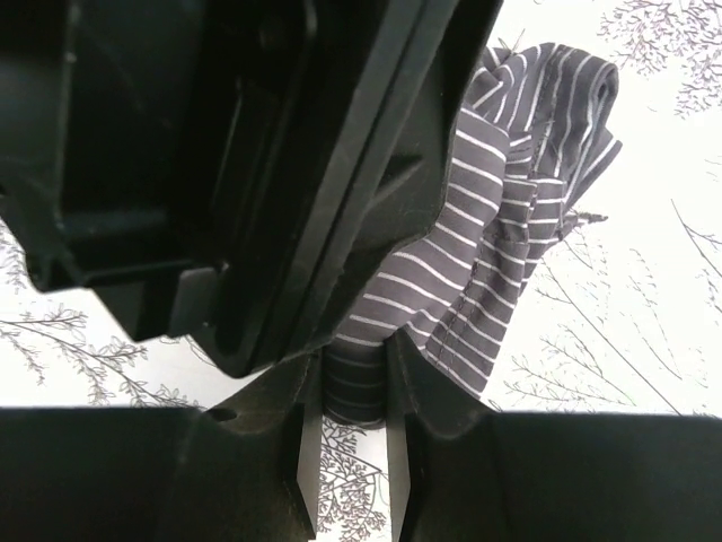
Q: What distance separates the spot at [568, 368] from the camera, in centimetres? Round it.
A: 17 cm
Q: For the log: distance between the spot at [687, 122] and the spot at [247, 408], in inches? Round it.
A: 6 in
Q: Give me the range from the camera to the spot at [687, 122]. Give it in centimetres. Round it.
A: 15 cm
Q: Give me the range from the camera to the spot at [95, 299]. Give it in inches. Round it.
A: 7 in
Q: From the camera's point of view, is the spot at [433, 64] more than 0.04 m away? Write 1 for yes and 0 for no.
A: 1
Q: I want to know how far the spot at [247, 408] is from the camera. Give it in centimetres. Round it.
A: 8 cm
